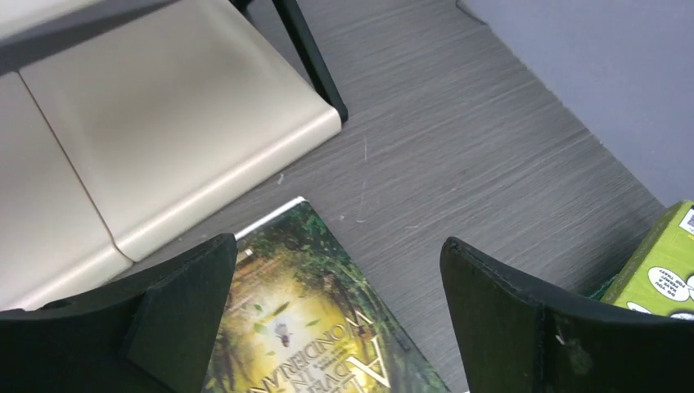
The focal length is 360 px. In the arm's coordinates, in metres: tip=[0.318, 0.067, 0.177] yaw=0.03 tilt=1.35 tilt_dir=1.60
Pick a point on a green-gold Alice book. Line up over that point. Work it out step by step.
Green-gold Alice book: pixel (312, 336)
Going straight down, the gripper lands at: (336, 309)
Offset right in the picture ≈ -0.019 m
Offset up in the picture ≈ -0.019 m
Picture right, in the arm's axes = (cos(yaw), sin(yaw)) = (cos(0.03), sin(0.03)) = (1.000, 0.030)
Picture up, in the arm's axes = (-sin(yaw), cos(yaw)) = (-0.030, 1.000)
Move = offset right * picture right + offset up * picture up = -0.019 * (1.000, 0.030) + (-0.019) * (-0.030, 1.000) = (-0.018, -0.020) m
Goal = tip + move = (0.318, 0.067) + (-0.018, -0.020) = (0.300, 0.047) m
Distance to move = sqrt((-0.018)^2 + (-0.020)^2) = 0.027 m
Lined up before the move (within 0.02 m)? 0.027 >= 0.02, so no
